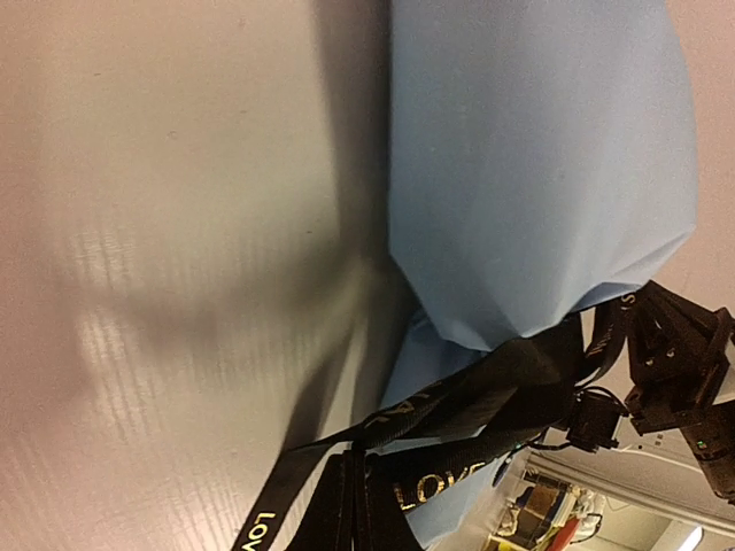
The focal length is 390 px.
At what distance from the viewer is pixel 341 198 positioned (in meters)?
0.152

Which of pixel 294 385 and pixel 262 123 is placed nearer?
pixel 262 123

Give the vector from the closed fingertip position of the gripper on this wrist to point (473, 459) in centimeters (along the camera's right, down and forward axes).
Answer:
(3.7, 1.0, 1.8)

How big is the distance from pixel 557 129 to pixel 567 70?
17 mm

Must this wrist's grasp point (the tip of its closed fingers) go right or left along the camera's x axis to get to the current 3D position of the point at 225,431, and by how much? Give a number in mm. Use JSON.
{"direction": "left", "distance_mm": 49}

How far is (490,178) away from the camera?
10.9 centimetres

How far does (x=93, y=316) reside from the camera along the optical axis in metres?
0.088

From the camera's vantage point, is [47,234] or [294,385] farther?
[294,385]

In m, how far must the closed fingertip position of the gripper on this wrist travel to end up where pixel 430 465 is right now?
0.023

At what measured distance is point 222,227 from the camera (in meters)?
0.114

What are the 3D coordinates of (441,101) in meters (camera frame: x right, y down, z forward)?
(0.026, -0.051, 0.110)

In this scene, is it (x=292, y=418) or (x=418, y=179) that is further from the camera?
(x=292, y=418)

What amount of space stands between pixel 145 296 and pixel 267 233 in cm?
4.6

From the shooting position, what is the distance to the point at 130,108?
0.274 feet

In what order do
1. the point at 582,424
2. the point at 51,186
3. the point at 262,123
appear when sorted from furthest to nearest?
the point at 582,424 > the point at 262,123 > the point at 51,186

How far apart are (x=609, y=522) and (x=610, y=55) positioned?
5.549m

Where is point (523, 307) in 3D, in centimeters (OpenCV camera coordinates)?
(5.5, 1.3, 12.2)

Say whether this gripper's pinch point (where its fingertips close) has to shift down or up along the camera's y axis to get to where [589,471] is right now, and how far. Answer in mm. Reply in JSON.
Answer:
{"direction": "down", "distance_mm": 400}

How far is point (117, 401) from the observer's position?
0.316 feet

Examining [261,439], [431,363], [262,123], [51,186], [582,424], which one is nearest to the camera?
[51,186]

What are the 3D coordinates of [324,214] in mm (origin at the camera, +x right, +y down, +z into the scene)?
(-13, -20, 146)

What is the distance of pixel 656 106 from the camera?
9.2cm

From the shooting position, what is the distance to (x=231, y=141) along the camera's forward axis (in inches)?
4.32

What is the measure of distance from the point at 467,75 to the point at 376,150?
0.066 metres

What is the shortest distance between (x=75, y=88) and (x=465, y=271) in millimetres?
128

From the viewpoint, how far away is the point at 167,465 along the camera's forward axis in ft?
0.370

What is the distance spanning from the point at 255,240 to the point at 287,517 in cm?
13.9
